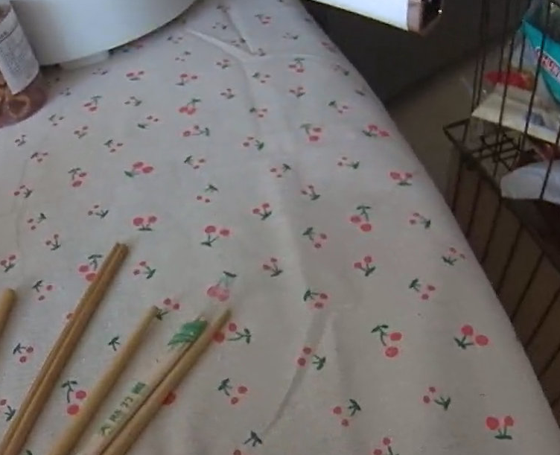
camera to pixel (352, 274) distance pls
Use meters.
It's roughly 0.279 m from the lens.
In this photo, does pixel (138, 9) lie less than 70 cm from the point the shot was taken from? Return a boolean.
True
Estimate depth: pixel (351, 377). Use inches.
I'd estimate 9.5 in.
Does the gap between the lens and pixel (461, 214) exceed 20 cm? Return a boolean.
True
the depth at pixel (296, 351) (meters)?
It's about 0.251 m away.
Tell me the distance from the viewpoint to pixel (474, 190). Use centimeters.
About 49.8 cm from the camera.
